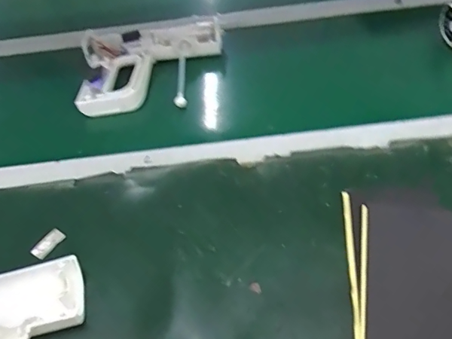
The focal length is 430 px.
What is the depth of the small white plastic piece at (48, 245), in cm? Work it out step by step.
Opposite edges: (34, 256), (60, 231)
True span ≈ 3.8 cm
Span in pixels = √((60 - 34)² + (256 - 231)²) = 36 px
Distance from the camera = focal length × true span / span in pixels = 430 × 3.8 / 36 = 45.4 cm
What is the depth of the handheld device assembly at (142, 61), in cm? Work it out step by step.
Opposite edges: (85, 60), (222, 45)
True span ≈ 21.2 cm
Span in pixels = √((222 - 85)² + (60 - 45)²) = 138 px
Distance from the camera = focal length × true span / span in pixels = 430 × 21.2 / 138 = 66.1 cm
